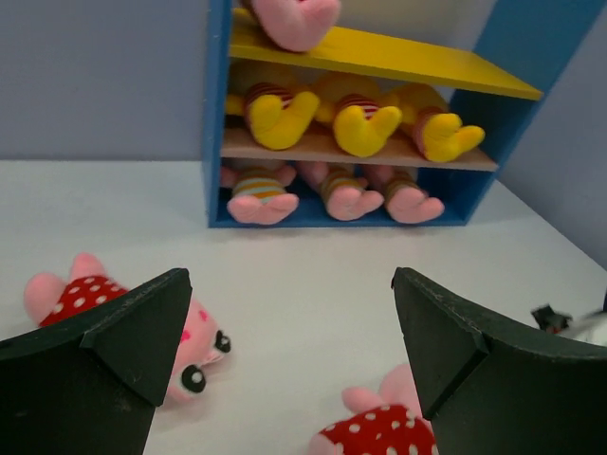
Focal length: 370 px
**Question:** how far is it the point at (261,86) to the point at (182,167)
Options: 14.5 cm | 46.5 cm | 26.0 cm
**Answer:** 26.0 cm

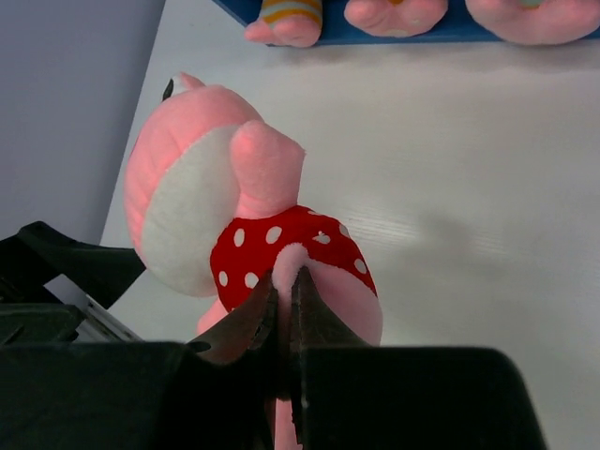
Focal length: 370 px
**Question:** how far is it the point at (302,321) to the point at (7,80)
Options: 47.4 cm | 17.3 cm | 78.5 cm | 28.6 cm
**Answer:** 78.5 cm

